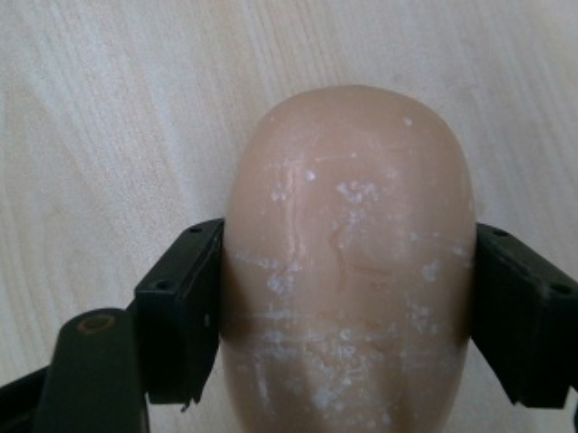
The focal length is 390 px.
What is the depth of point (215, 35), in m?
0.12
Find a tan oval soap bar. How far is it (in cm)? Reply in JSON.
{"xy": [349, 231], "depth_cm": 6.9}
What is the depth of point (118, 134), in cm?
11.5
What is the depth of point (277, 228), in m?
0.07
